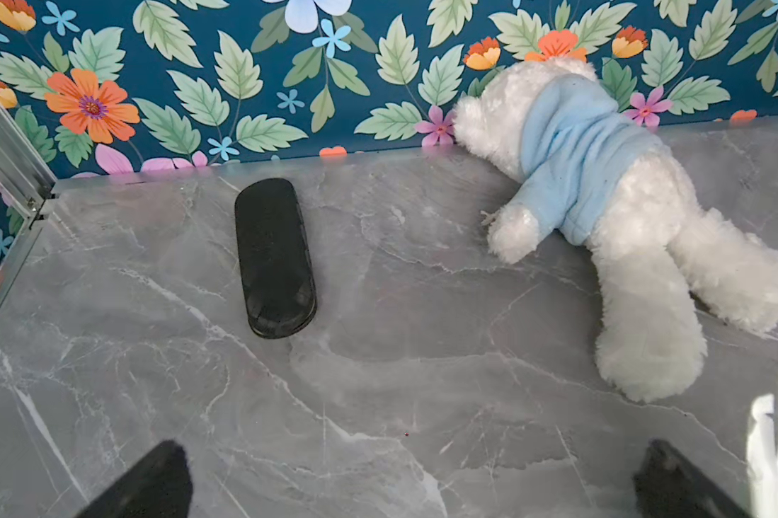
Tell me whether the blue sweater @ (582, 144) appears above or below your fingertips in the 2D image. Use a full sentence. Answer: The blue sweater @ (582, 144) appears above the fingertips in the 2D image.
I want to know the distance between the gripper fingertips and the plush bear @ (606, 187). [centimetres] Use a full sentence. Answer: The Euclidean distance from the gripper fingertips to the plush bear is 32.0 centimeters.
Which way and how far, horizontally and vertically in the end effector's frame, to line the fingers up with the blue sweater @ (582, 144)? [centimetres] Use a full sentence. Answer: The sideways and vertical offset from the gripper's axis to the blue sweater @ (582, 144) is 13.3 centimeters right and 5.3 centimeters down.
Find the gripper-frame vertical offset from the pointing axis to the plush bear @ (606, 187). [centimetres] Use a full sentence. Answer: The TCP, moving up or down in the gripper's frame to center on the plush bear @ (606, 187), needs to go 7.6 centimeters down.
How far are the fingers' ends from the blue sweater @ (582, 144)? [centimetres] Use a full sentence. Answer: The blue sweater sits 33.7 centimeters from the gripper's fingertips.
